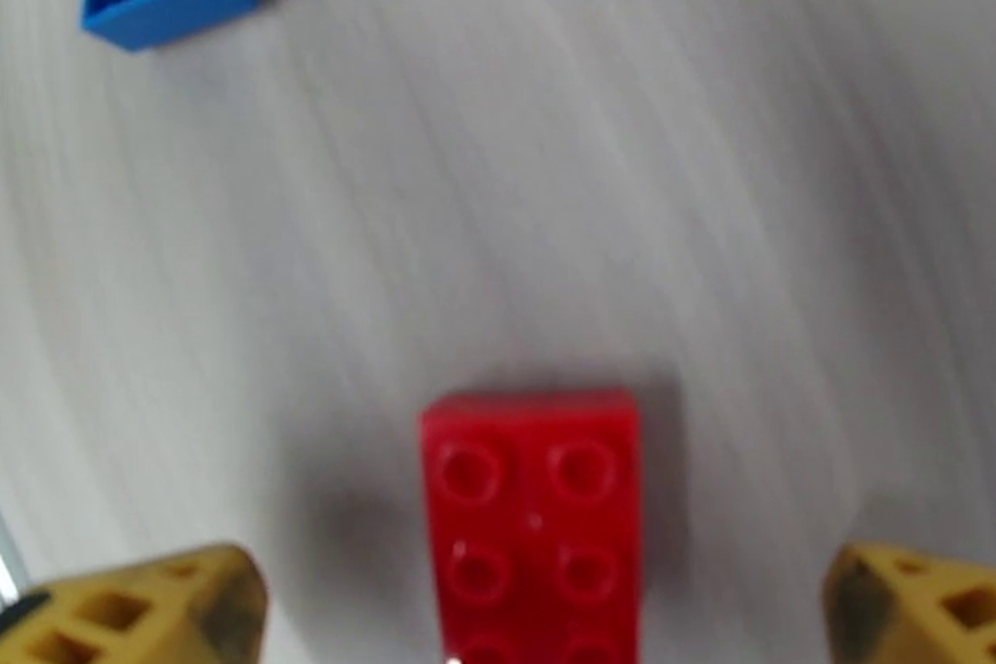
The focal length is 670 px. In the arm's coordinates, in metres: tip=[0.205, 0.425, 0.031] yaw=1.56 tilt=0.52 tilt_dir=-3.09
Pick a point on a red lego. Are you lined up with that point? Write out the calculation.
Red lego: pixel (532, 478)
Where the gripper would land: (566, 595)
Offset right in the picture ≈ -0.004 m
Offset up in the picture ≈ 0.019 m
Picture right, in the arm's axes = (cos(yaw), sin(yaw)) = (cos(1.56), sin(1.56)) = (0.011, 1.000)
Picture up, in the arm's axes = (-sin(yaw), cos(yaw)) = (-1.000, 0.011)
Move = offset right × picture right + offset up × picture up = -0.004 × (0.011, 1.000) + 0.019 × (-1.000, 0.011) = (-0.019, -0.004) m
Target = tip + move = (0.205, 0.425) + (-0.019, -0.004) = (0.186, 0.421) m
Length of the move = √((-0.019)² + (-0.004)²) = 0.019 m
Lined up (within 0.02 m)? 0.019 < 0.02, so yes
